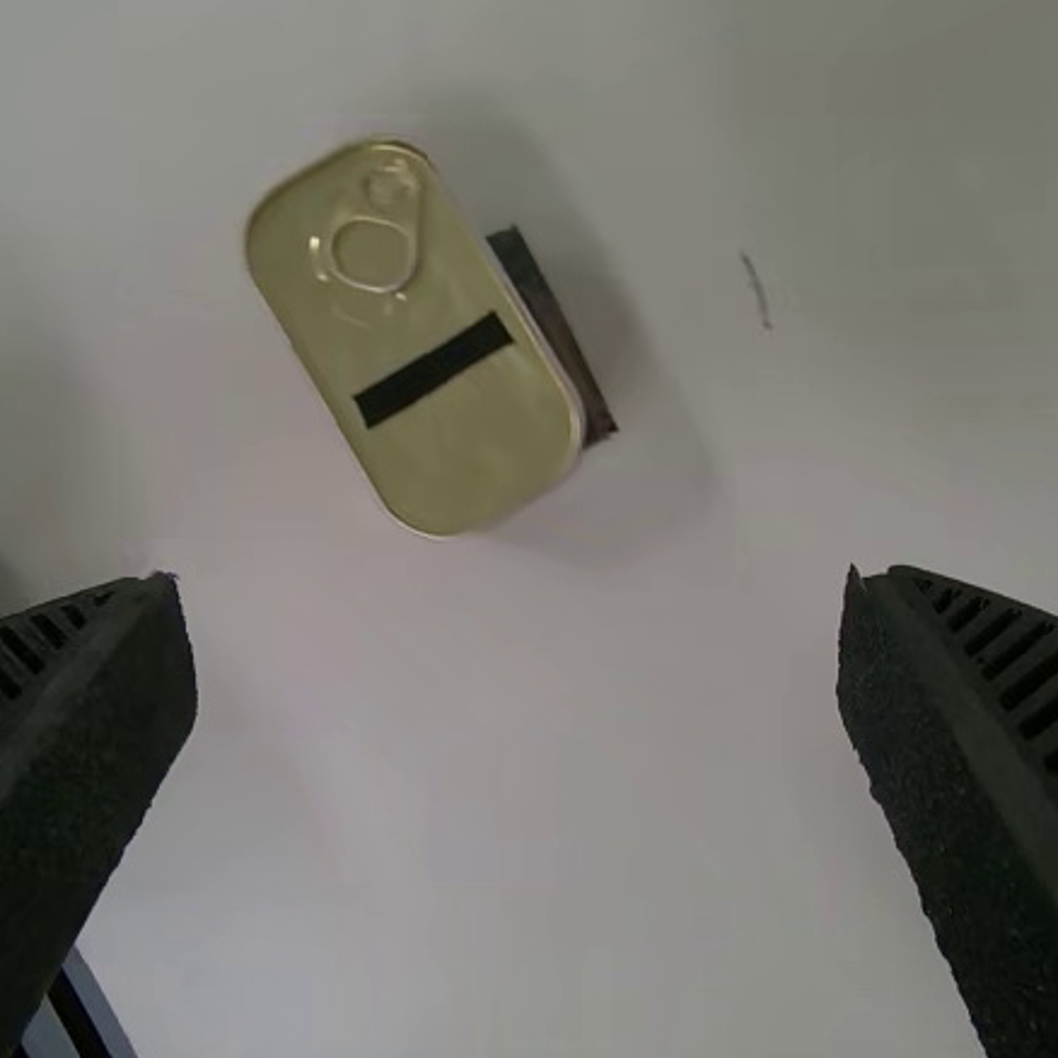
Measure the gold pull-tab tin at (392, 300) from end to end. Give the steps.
True size ≈ 9.8 cm
Opposite edges: (313, 168), (515, 506)
Size in pixels = √((515 - 313)² + (506 - 168)²) = 394 px
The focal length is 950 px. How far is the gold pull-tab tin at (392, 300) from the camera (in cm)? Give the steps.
Distance from the camera = focal length · true size / size in pixels = 950 · 9.8 / 394 = 23.6 cm
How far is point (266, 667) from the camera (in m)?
0.29
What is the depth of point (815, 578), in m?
0.29
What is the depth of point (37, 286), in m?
0.29
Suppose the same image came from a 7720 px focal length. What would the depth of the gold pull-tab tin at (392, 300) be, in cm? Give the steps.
Distance from the camera = focal length · true size / size in pixels = 7720 · 9.8 / 394 = 192.0 cm
